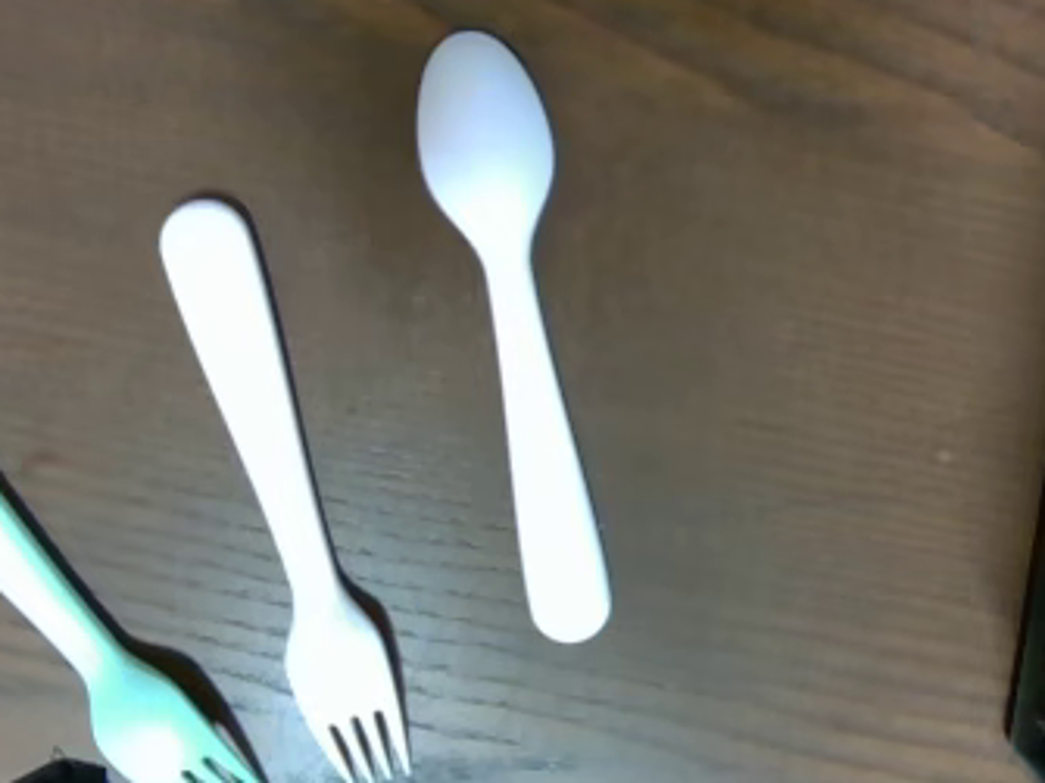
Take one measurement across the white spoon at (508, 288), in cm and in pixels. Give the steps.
True size: about 16.2 cm
Edge pixels: (466, 31), (567, 640)
Apparent size = sqrt((567 - 466)^2 + (640 - 31)^2) = 617 px
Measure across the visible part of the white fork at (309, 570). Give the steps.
True size: about 16.1 cm
Edge pixels: (198, 200), (373, 782)
Apparent size = sqrt((373 - 198)^2 + (782 - 200)^2) = 608 px
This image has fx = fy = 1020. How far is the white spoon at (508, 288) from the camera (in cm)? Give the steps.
Distance = focal length * true size / apparent size = 1020 * 16.2 / 617 = 26.8 cm
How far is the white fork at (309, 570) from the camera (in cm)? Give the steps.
Distance = focal length * true size / apparent size = 1020 * 16.1 / 608 = 27.0 cm
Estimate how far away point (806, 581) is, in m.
0.29
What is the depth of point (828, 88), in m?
0.27
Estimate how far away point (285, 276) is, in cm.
26.1
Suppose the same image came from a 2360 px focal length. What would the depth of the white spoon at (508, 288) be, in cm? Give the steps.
Distance = focal length * true size / apparent size = 2360 * 16.2 / 617 = 62.0 cm
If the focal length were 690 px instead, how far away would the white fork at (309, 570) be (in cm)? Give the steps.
Distance = focal length * true size / apparent size = 690 * 16.1 / 608 = 18.3 cm
